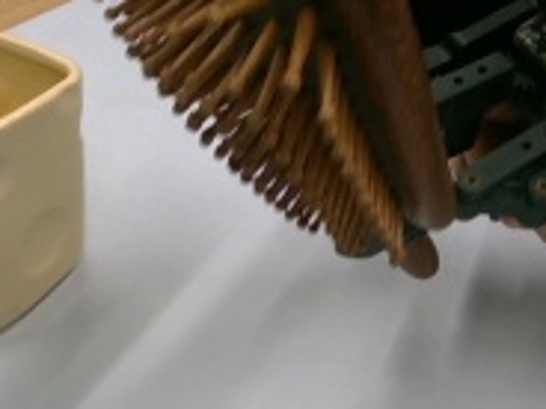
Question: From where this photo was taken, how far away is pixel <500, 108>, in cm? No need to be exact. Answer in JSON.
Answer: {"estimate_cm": 25}

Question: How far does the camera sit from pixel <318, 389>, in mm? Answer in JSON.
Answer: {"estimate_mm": 293}

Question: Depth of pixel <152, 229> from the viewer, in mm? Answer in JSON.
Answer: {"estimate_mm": 354}

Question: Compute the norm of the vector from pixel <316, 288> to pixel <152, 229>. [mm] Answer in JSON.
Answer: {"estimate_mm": 94}

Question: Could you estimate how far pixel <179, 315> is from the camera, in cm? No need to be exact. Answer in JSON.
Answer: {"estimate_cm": 31}

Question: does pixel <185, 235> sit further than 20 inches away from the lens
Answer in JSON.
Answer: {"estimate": false}

